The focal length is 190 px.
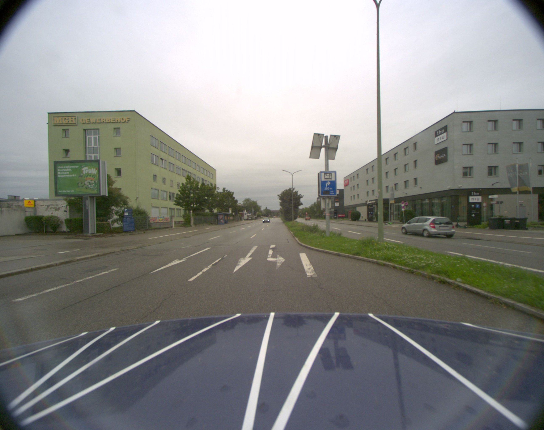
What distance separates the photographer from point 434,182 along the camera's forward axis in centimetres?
2974

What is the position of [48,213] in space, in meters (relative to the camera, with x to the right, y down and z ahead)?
(-20.98, -0.33, 17.84)

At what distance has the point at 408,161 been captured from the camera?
35.5 m

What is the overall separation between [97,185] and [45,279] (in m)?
11.9

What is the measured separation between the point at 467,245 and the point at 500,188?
1043 inches

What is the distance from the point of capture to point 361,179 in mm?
56028

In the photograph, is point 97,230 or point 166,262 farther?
point 97,230

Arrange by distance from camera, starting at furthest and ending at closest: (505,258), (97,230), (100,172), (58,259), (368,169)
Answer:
(368,169)
(97,230)
(100,172)
(58,259)
(505,258)

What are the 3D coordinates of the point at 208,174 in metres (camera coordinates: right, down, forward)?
(-21.22, -13.91, 62.49)

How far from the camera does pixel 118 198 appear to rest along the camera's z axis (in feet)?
60.3

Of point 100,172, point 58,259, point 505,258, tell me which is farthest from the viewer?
point 100,172

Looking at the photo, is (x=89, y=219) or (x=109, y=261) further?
(x=89, y=219)

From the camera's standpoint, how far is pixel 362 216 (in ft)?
184

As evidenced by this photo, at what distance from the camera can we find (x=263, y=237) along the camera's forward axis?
15.9 m

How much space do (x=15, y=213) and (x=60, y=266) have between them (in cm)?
1660

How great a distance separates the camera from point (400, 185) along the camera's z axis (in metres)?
38.0

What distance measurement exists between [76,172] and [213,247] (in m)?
13.4

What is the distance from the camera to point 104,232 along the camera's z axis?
53.0ft

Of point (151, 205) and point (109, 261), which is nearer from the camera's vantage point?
point (109, 261)

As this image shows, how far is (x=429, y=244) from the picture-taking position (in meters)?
10.6

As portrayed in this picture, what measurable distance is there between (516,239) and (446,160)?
20.6m

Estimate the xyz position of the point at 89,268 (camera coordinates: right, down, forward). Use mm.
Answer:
(-6889, 1938, 7163)

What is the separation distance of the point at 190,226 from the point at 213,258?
23564 mm
